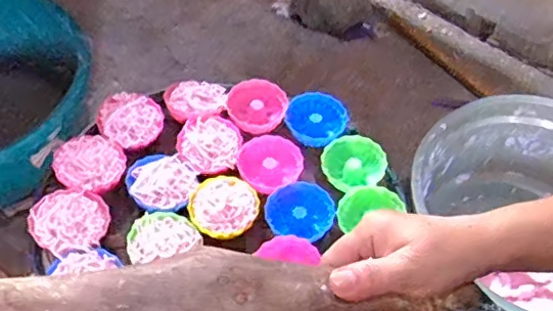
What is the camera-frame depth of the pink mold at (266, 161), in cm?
55.8
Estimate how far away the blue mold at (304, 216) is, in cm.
52.4
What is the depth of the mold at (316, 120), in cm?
59.1
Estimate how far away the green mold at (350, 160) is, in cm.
56.1
